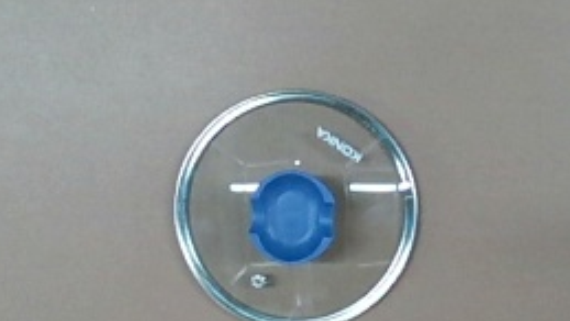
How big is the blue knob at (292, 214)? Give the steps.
Actual span ≈ 6.0 cm
Endpoints: (292, 170), (292, 262)
Span in pixels = 262 − 170 = 92 px
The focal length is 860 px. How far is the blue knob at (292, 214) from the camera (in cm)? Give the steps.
Depth = focal length × actual span ÷ span in pixels = 860 × 6.0 ÷ 92 = 56.1 cm
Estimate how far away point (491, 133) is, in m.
0.60
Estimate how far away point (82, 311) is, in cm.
63.3
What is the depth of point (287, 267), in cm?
62.1
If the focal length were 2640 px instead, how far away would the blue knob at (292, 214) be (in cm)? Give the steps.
Depth = focal length × actual span ÷ span in pixels = 2640 × 6.0 ÷ 92 = 172.2 cm
